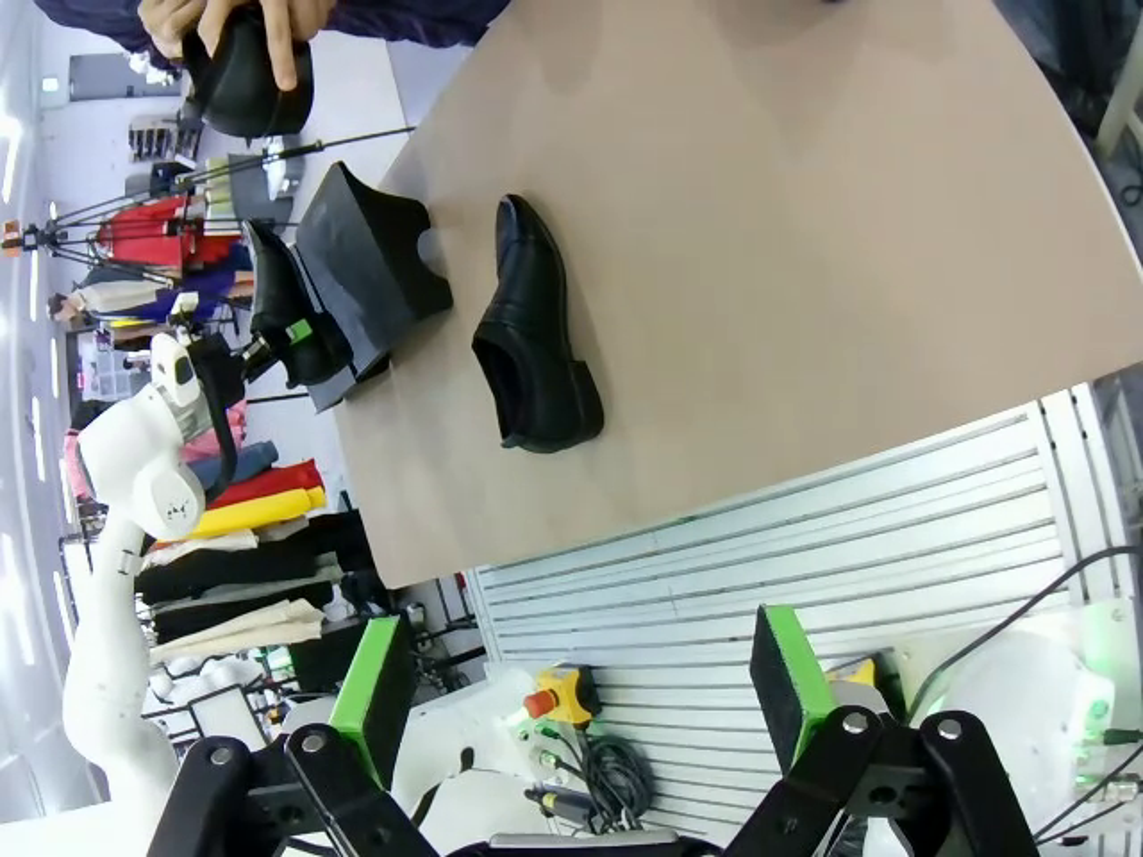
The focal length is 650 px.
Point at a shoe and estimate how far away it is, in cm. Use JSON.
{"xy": [549, 411], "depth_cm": 59.1}
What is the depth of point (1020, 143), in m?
0.302
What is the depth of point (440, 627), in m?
3.090
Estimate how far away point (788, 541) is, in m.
0.648
